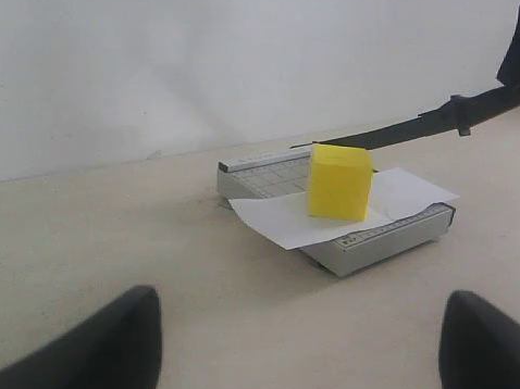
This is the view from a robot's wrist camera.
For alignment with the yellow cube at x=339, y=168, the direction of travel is right.
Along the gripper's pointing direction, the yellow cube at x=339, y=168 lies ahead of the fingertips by 405 millimetres.
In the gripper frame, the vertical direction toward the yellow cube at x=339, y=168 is down.
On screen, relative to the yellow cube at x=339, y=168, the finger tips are lower.
